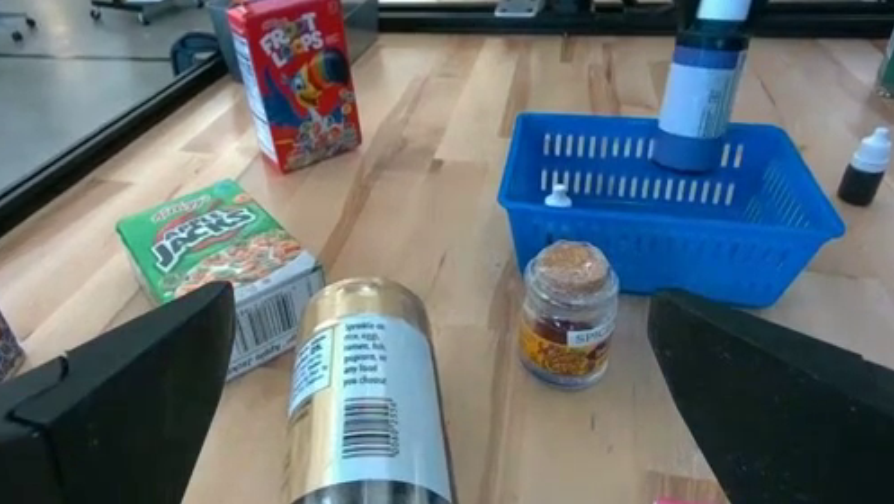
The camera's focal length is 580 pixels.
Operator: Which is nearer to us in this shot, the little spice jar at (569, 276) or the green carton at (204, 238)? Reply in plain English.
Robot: Between the little spice jar at (569, 276) and the green carton at (204, 238), the lens is nearest to the little spice jar.
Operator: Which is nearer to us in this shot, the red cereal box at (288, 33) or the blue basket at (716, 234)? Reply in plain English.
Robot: Between the red cereal box at (288, 33) and the blue basket at (716, 234), the lens is nearest to the blue basket.
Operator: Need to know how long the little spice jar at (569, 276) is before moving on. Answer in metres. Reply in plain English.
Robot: The object referred to as the little spice jar at (569, 276) is roughly 0.073m long.
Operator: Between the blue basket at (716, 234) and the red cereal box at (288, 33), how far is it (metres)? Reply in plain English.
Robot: The red cereal box at (288, 33) and the blue basket at (716, 234) sit about 0.335m from each other.
